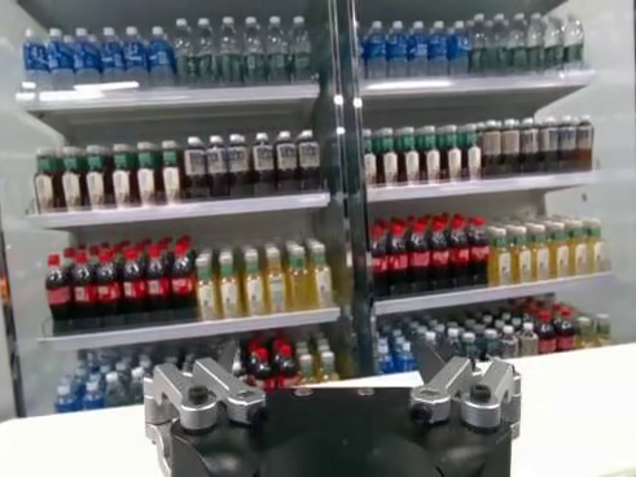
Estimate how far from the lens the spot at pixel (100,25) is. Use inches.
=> 54 inches
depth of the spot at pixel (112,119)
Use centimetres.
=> 136 centimetres
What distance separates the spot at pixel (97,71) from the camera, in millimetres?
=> 1285 millimetres
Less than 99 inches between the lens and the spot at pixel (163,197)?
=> Yes
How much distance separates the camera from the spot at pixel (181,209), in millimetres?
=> 1254 millimetres
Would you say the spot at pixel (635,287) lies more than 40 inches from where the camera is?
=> Yes
